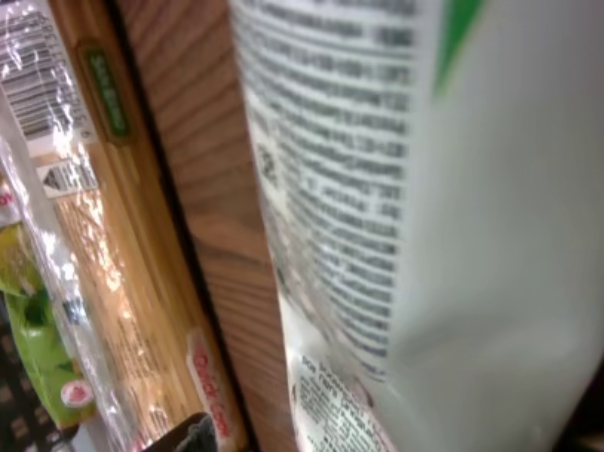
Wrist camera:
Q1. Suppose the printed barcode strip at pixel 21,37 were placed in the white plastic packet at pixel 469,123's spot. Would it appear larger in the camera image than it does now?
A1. Yes

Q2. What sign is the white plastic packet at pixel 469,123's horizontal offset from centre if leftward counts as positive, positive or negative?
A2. Negative

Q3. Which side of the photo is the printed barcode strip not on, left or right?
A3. Right

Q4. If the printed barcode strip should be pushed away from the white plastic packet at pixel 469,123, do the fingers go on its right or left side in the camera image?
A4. Right

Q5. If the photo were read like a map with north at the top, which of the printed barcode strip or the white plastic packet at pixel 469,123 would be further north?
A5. The printed barcode strip

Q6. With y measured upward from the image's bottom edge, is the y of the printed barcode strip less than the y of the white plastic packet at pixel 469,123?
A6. No

